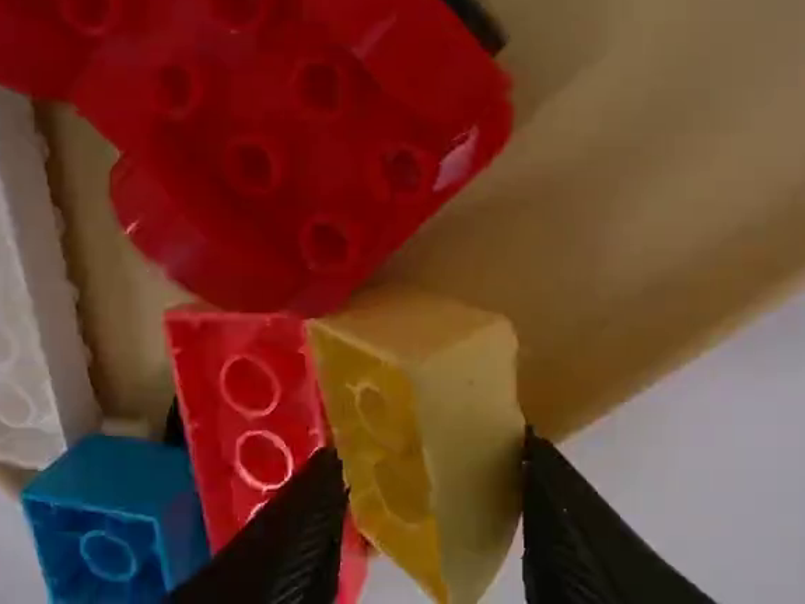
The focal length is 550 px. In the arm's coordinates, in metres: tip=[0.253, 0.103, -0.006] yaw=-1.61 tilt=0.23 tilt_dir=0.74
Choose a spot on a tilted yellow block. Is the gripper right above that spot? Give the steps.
Tilted yellow block: pixel (475, 436)
Going straight down, the gripper lands at: (433, 471)
Offset right in the image: about 0.008 m
Offset up in the image: about 0.012 m
Image right, in the arm's axes = (cos(yaw), sin(yaw)) = (cos(-1.61), sin(-1.61)) = (-0.039, -0.999)
Image up, in the arm's axes = (-sin(yaw), cos(yaw)) = (0.999, -0.039)
Move = offset right * image right + offset up * image up = 0.008 * (-0.039, -0.999) + 0.012 * (0.999, -0.039) = (0.012, -0.008) m
New position = tip + move = (0.253, 0.103) + (0.012, -0.008) = (0.265, 0.095) m
Distance to move = sqrt(0.012^2 + (-0.008)^2) = 0.014 m
Lined up (within 0.02 m)? 0.014 < 0.02, so yes
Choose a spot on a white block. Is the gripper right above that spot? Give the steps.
White block: pixel (13, 338)
Going straight down, the gripper lands at: (433, 471)
Offset right in the image: about -0.092 m
Offset up in the image: about 0.014 m
Image right, in the arm's axes = (cos(yaw), sin(yaw)) = (cos(-1.61), sin(-1.61)) = (-0.039, -0.999)
Image up, in the arm's axes = (-sin(yaw), cos(yaw)) = (0.999, -0.039)
Move = offset right * image right + offset up * image up = -0.092 * (-0.039, -0.999) + 0.014 * (0.999, -0.039) = (0.018, 0.091) m
New position = tip + move = (0.253, 0.103) + (0.018, 0.091) = (0.271, 0.194) m
Distance to move = sqrt(0.018^2 + 0.091^2) = 0.093 m
Lined up (within 0.02 m)? 0.093 >= 0.02, so no
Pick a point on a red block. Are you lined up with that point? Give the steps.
Red block: pixel (249, 421)
Going straight down, the gripper lands at: (433, 471)
Offset right in the image: about -0.034 m
Offset up in the image: about 0.006 m
Image right, in the arm's axes = (cos(yaw), sin(yaw)) = (cos(-1.61), sin(-1.61)) = (-0.039, -0.999)
Image up, in the arm's axes = (-sin(yaw), cos(yaw)) = (0.999, -0.039)
Move = offset right * image right + offset up * image up = -0.034 * (-0.039, -0.999) + 0.006 * (0.999, -0.039) = (0.007, 0.034) m
New position = tip + move = (0.253, 0.103) + (0.007, 0.034) = (0.260, 0.137) m
Distance to move = sqrt(0.007^2 + 0.034^2) = 0.035 m
Lined up (within 0.02 m)? 0.035 >= 0.02, so no
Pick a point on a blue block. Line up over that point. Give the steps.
Blue block: pixel (111, 508)
Going straight down, the gripper lands at: (433, 471)
Offset right in the image: about -0.062 m
Offset up in the image: about -0.012 m
Image right, in the arm's axes = (cos(yaw), sin(yaw)) = (cos(-1.61), sin(-1.61)) = (-0.039, -0.999)
Image up, in the arm's axes = (-sin(yaw), cos(yaw)) = (0.999, -0.039)
Move = offset right * image right + offset up * image up = -0.062 * (-0.039, -0.999) + (-0.012) * (0.999, -0.039) = (-0.010, 0.062) m
New position = tip + move = (0.253, 0.103) + (-0.010, 0.062) = (0.243, 0.165) m
Distance to move = sqrt((-0.010)^2 + 0.062^2) = 0.063 m
Lined up to begin with (within 0.02 m)? 0.063 >= 0.02, so no
